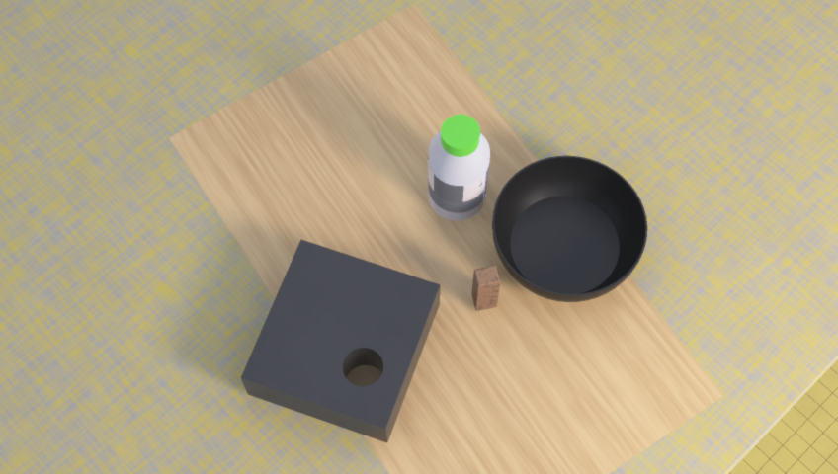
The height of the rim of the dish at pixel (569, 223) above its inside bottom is 40 mm.
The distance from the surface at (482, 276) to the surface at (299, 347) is 149 mm.
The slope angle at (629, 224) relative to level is 62°.
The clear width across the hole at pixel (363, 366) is 31 mm.
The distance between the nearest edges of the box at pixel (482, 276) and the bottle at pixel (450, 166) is 66 mm.
